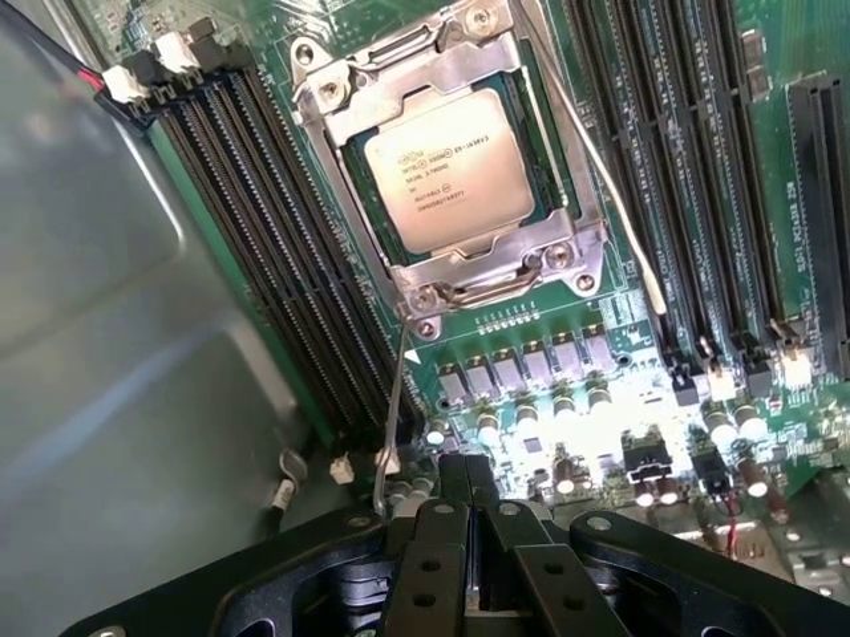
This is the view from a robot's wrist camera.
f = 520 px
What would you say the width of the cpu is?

Best guess: 1.7 in.

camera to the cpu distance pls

Depth: 6.1 in.

